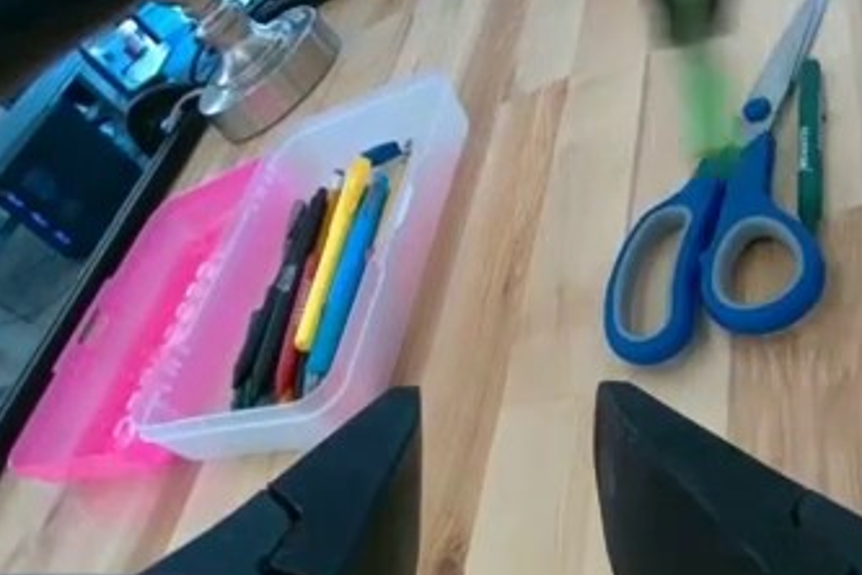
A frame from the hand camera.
the green pen near x=811, y=89 from gripper fingertips (centimeters) = 26.2
nearest to gripper (the yellow highlighter near x=358, y=177 | the blue-handled scissors near x=726, y=211) = blue-handled scissors
